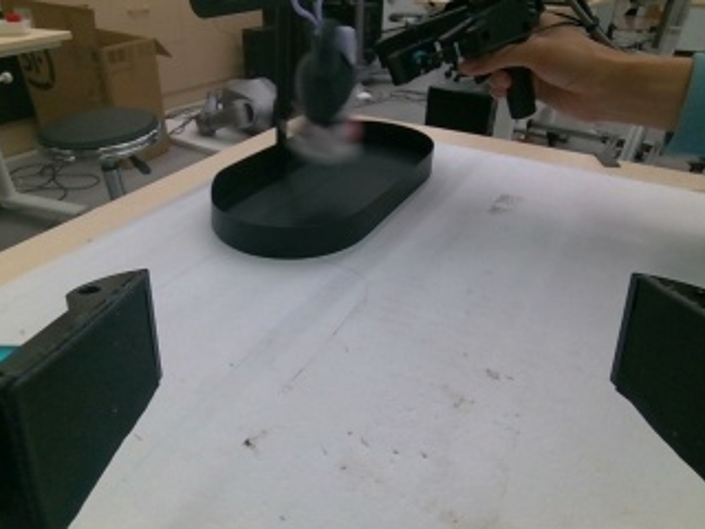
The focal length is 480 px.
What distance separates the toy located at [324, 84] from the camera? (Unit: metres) 0.418 m
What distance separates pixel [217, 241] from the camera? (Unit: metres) 0.407 m
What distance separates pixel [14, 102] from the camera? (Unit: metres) 2.148 m
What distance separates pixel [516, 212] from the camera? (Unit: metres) 0.468 m
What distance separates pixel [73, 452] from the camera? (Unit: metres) 0.062 m
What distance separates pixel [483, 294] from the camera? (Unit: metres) 0.354 m
